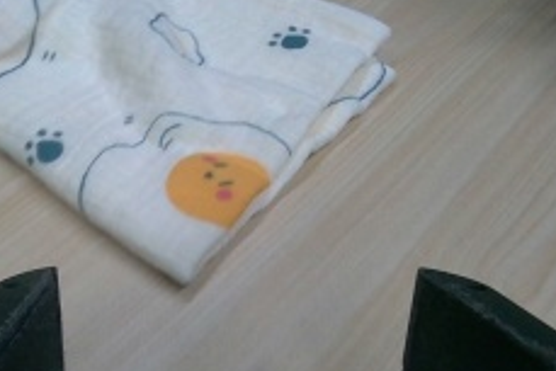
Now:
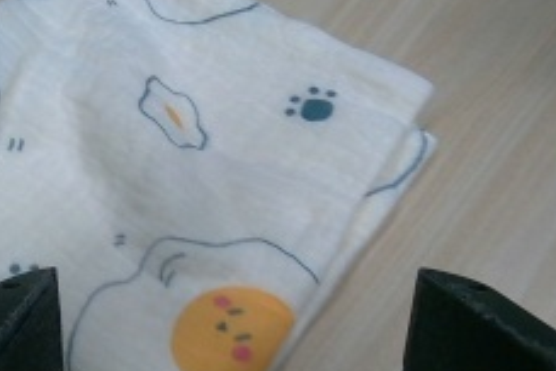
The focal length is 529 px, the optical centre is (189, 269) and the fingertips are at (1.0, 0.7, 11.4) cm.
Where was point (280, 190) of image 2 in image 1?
[262, 90]
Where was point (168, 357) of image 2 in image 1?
[163, 193]
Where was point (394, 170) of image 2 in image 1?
[358, 89]
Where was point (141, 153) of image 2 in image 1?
[149, 54]
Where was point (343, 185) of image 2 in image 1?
[314, 90]
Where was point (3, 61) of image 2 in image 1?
out of view
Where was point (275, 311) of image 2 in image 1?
[254, 171]
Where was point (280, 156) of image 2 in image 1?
[263, 71]
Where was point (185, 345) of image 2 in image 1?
[178, 185]
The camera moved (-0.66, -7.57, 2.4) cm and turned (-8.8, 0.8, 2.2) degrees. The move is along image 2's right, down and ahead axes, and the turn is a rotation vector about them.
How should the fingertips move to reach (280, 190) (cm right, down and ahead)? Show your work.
In image 1: (262, 90)
Lens distortion: small
Corrected for the turn = (262, 90) rotated by (8.8, -0.8, -2.2) degrees = (250, -9)
Parallax in y = -9 - 190 = -199 px
Pixels from centre = -9 - 269 = -278 px
Depth = (focal length × move down - pixels from centre × move ahead) / parallax = (529 × (-7.57) - (-278) × 2.4) / (-199) = (-4004.53 - (-667.2)) / (-199) = -3337.33 / (-199) = 16.8 cm
Right of the camera = (x - centre x) × depth / focal length = (280 - 189) × 16.8 / 529 = 2.9 cm
Down from the camera = (y - centre y) × depth / focal length = (190 - 269) × 16.8 / 529 = -2.5 cm
Offset = (right, down, depth) - fingertips = (2.9, -2.5, 16.8) - (1.0, 0.7, 11.4) = (1.9, -3.2, 5.4) cm
Between the fingers? no
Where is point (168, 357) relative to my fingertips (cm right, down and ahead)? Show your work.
In image 1: (163, 193)
Lens distortion: small
Corrected for the turn = (163, 193) rotated by (8.8, -0.8, -2.2) degrees = (150, 109)
Parallax in y = 109 - 357 = -248 px
Pixels from centre = 109 - 269 = -160 px
Depth = (focal length × move down - pixels from centre × move ahead) / parallax = (529 × (-7.57) - (-160) × 2.4) / (-248) = (-4004.53 - (-384)) / (-248) = -3620.53 / (-248) = 14.6 cm
Right of the camera = (x - centre x) × depth / focal length = (168 - 189) × 14.6 / 529 = -0.6 cm
Down from the camera = (y - centre y) × depth / focal length = (357 - 269) × 14.6 / 529 = 2.4 cm
Offset = (right, down, depth) - fingertips = (-0.6, 2.4, 14.6) - (1.0, 0.7, 11.4) = (-1.6, 1.7, 3.2) cm
Between the fingers? no
